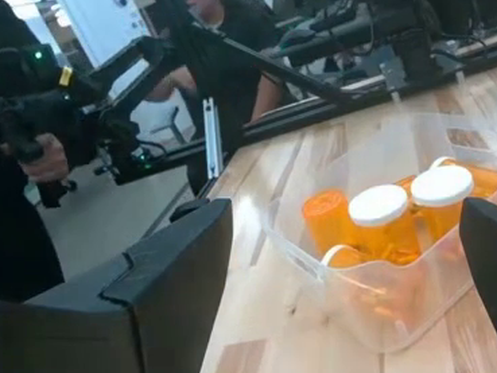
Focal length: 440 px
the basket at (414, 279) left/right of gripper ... right
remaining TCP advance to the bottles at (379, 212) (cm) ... 17.7
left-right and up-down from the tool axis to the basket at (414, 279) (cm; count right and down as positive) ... 5.8, 12.7
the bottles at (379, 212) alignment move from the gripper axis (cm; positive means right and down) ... 4.0, 10.0
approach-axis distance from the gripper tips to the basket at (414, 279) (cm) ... 13.8
